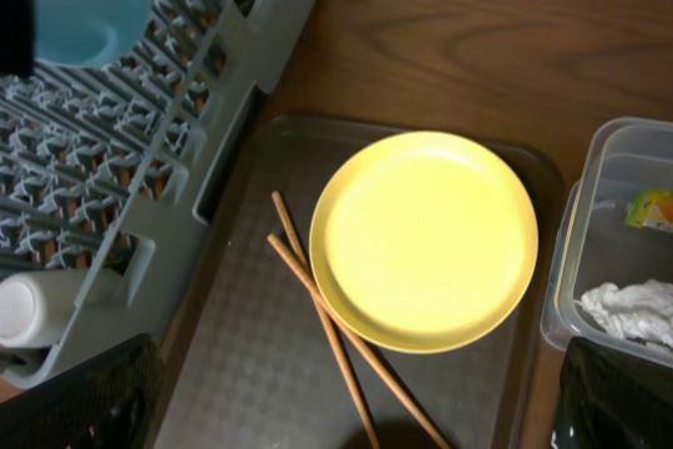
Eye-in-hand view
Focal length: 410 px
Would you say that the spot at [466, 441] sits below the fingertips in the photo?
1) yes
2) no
1)
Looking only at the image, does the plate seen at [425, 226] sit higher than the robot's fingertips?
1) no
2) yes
2)
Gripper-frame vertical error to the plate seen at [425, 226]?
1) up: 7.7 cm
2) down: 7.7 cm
2)
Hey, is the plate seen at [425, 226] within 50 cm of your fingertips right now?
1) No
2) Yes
2)
